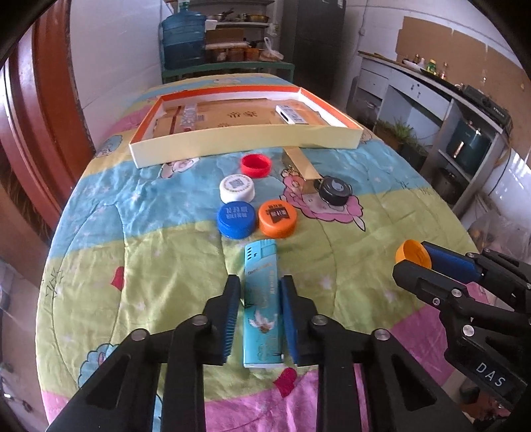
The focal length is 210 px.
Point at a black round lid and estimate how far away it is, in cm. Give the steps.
Location: (334, 191)
Opposite edges: (320, 184), (348, 198)
Size in pixels = √((348 − 320)² + (198 − 184)²) = 31 px
Physical size ≈ 2.8 cm
Depth = focal length × physical size / size in pixels = 210 × 2.8 / 31 = 19.0 cm
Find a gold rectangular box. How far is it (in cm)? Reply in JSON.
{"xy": [302, 169], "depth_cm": 18.5}
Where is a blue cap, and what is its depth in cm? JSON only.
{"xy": [236, 218], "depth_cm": 14.8}
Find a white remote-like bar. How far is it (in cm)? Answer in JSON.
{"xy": [291, 115], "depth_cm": 28.2}
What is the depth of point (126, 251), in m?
0.135
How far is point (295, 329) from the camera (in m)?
0.076
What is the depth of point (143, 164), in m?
0.200
